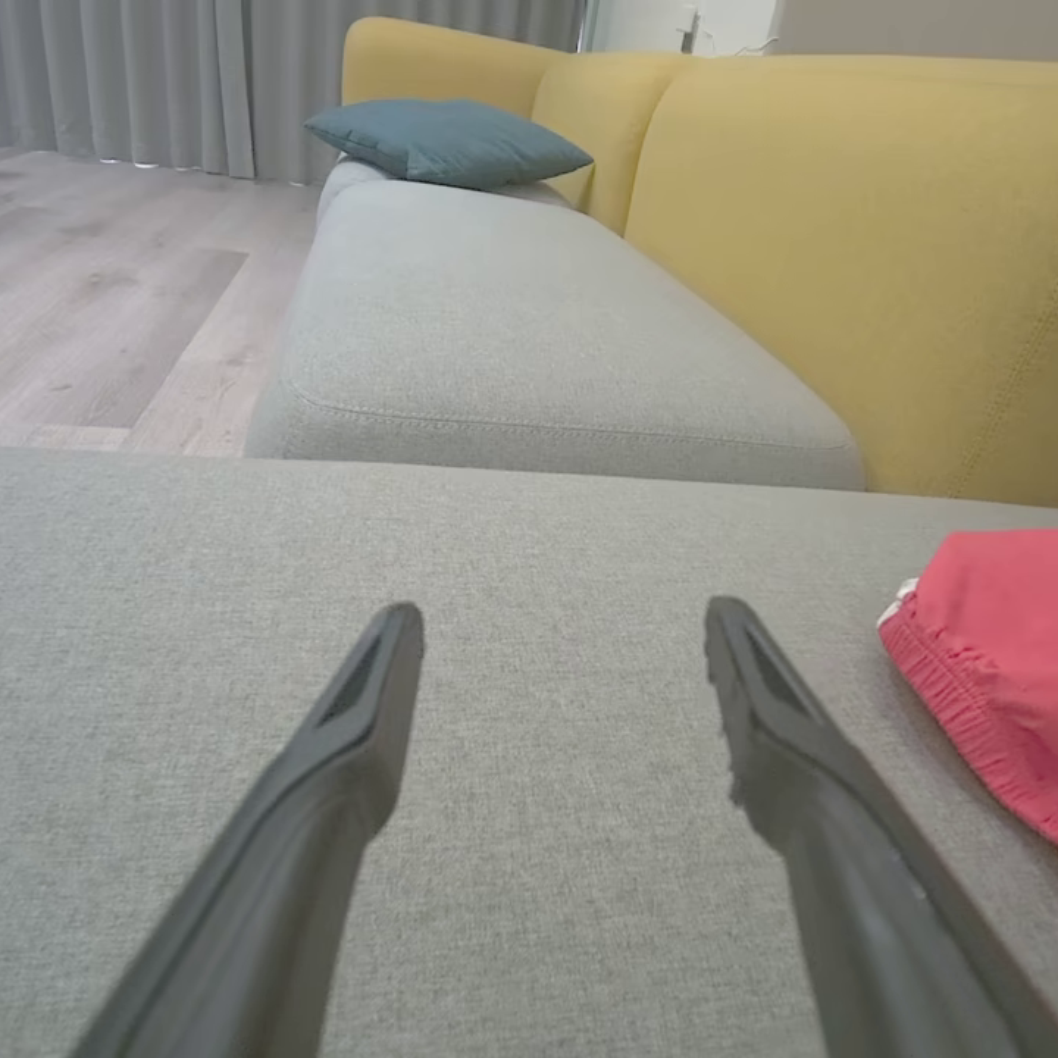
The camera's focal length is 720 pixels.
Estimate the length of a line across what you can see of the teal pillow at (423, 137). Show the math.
Actual size ≈ 65.2 cm
Endpoints: (308, 121), (592, 162)
Size in the image = √((592 - 308)² + (162 - 121)²) = 287 px
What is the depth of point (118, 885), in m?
0.180
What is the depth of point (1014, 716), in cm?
23.4
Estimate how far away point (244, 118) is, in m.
3.021
